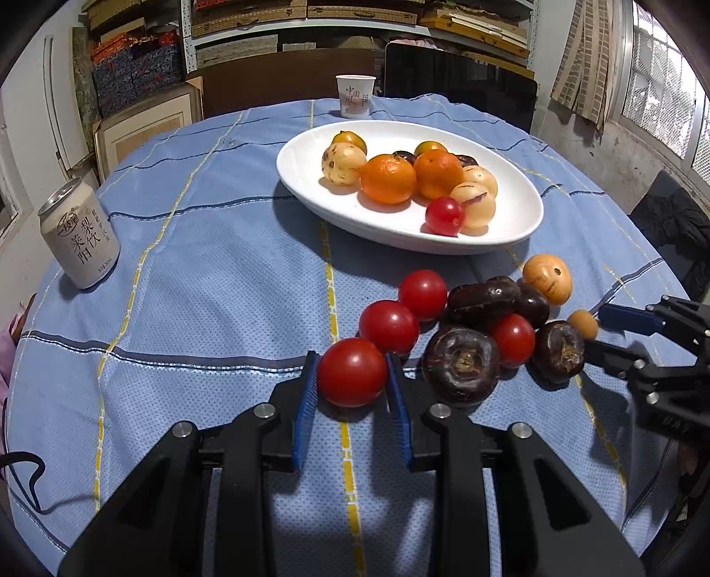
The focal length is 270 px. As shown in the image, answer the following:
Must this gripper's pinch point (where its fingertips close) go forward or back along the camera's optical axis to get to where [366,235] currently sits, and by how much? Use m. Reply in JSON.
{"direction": "forward", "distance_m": 0.042}

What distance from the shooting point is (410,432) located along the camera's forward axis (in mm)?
69

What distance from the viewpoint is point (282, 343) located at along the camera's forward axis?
145mm

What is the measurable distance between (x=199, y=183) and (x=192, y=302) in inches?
7.34

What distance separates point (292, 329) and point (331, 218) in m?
0.076

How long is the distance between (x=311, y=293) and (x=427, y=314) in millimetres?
71

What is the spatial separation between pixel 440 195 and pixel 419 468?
0.208 meters

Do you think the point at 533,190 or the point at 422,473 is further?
the point at 533,190

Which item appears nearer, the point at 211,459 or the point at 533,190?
the point at 211,459

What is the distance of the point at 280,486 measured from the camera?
0.097m

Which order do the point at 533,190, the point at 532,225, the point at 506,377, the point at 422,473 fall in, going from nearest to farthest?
the point at 422,473 < the point at 506,377 < the point at 532,225 < the point at 533,190

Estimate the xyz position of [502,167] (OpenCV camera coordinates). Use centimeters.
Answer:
(17.6, -14.7, 25.9)

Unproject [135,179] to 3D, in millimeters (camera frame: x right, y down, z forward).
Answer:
(-318, -166, 283)

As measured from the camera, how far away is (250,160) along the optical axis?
29.8 centimetres

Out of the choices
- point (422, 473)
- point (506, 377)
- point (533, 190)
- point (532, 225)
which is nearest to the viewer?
point (422, 473)

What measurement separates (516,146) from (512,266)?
0.353m

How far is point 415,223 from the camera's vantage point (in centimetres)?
20.5

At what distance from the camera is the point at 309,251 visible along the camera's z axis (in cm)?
19.2

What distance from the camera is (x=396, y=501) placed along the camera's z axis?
9.4 centimetres

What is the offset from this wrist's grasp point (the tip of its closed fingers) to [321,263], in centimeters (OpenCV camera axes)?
(-2.0, -5.5, 5.5)

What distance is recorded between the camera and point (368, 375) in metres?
0.106

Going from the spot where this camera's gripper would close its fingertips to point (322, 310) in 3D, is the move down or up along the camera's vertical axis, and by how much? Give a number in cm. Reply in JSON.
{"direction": "up", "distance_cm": 2.4}

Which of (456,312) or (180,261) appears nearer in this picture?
(456,312)

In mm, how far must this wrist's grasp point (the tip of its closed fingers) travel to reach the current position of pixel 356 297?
50

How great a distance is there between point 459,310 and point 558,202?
0.263m

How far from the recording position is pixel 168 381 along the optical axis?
4.91 inches

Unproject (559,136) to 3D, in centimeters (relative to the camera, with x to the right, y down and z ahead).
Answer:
(126.9, -94.8, 108.8)
